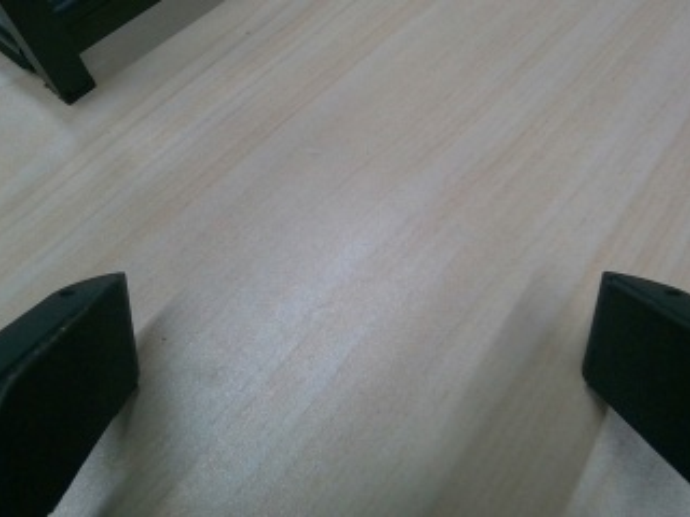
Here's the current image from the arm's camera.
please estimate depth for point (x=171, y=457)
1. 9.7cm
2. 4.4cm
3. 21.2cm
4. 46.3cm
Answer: 1. 9.7cm
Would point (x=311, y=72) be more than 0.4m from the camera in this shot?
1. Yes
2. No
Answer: 2. No
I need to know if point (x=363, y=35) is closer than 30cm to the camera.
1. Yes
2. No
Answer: 1. Yes
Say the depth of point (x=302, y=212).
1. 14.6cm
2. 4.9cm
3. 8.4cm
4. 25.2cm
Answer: 1. 14.6cm
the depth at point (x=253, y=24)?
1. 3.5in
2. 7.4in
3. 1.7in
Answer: 2. 7.4in
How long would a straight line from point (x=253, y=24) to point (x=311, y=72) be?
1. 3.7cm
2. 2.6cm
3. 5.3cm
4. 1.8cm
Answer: 1. 3.7cm
